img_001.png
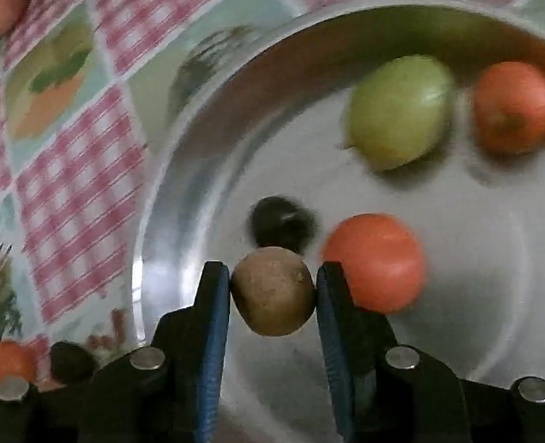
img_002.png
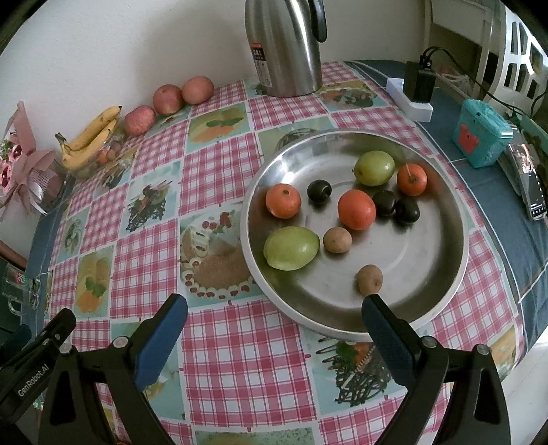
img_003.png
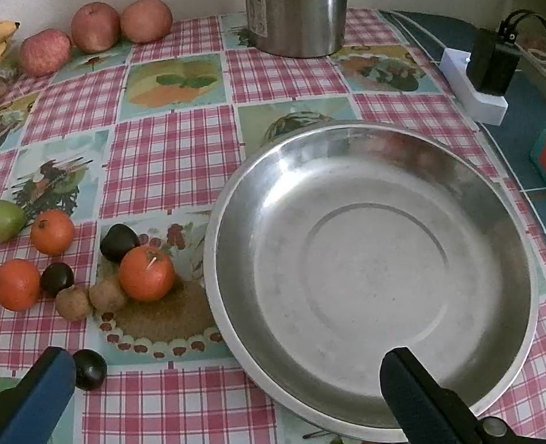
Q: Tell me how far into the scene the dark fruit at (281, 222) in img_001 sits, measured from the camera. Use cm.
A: 19.1cm
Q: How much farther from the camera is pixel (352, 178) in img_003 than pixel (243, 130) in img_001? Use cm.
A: 8.1cm
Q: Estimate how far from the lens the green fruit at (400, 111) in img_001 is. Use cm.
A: 16.2cm
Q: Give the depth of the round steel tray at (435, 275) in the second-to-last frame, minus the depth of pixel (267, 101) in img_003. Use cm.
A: -19.1cm
